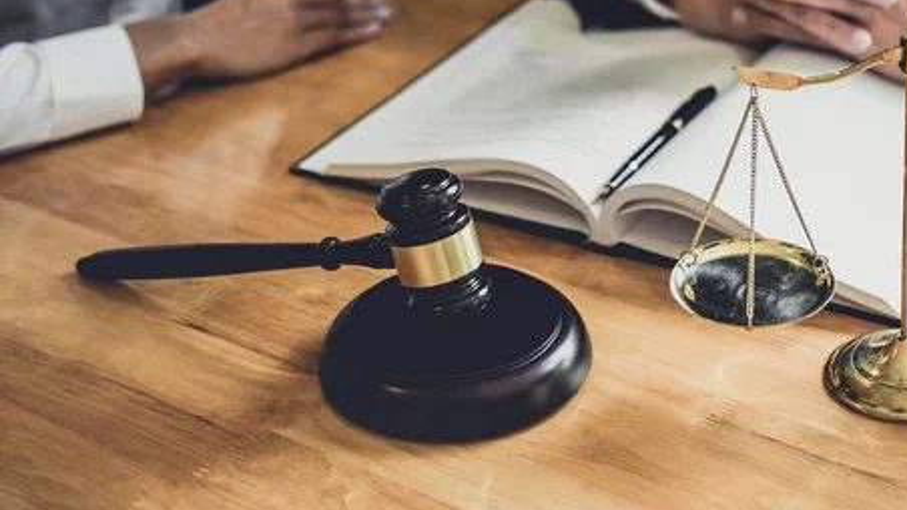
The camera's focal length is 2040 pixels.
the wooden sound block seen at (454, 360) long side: 4.3 in
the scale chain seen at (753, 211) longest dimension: 3.8 in
